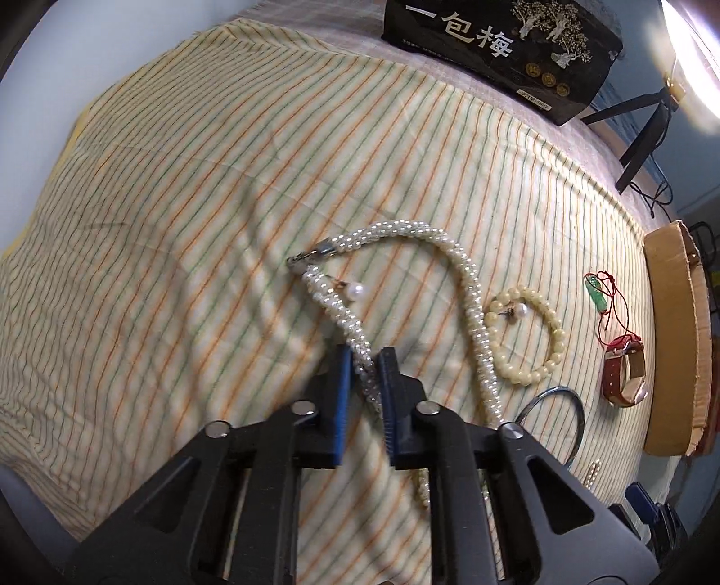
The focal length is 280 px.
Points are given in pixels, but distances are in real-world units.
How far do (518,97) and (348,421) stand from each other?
1.100 ft

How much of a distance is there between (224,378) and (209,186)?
3.85 inches

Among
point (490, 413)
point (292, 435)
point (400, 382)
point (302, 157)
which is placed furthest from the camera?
point (302, 157)

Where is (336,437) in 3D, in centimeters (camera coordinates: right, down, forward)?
(-0.7, 4.3, 6.9)

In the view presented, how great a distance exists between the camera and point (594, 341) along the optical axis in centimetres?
14.6

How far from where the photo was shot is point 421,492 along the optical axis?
0.349 ft

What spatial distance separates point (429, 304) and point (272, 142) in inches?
4.87

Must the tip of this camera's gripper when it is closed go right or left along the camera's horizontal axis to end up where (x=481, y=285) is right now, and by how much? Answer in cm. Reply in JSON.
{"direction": "right", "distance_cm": 6.5}

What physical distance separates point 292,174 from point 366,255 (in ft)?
0.192

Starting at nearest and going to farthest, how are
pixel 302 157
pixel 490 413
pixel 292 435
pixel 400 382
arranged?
1. pixel 292 435
2. pixel 400 382
3. pixel 490 413
4. pixel 302 157

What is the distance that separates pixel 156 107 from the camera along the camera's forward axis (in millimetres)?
132

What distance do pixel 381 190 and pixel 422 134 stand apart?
60 millimetres

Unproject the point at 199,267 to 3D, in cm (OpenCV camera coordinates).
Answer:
(-7.6, -0.8, 11.5)

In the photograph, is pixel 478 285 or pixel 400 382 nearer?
pixel 400 382

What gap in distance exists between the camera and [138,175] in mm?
119

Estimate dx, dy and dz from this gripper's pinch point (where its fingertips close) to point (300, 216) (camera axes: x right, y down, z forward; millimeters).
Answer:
(-29, -68, 0)

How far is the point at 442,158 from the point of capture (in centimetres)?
15.9

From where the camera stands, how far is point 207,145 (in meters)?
0.131

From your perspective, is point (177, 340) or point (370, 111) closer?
point (177, 340)

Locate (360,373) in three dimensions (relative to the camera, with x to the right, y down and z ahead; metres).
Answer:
(0.000, 0.038, 0.114)

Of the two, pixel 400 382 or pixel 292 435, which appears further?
pixel 400 382

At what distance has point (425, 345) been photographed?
0.126m

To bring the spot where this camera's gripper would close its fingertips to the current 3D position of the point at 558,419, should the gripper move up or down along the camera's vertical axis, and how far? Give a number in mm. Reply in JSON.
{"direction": "down", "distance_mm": 50}

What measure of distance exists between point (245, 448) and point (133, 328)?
93 mm

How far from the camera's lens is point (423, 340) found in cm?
12.7

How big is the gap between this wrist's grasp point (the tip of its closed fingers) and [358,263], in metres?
0.045

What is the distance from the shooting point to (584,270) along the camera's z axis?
6.42 inches
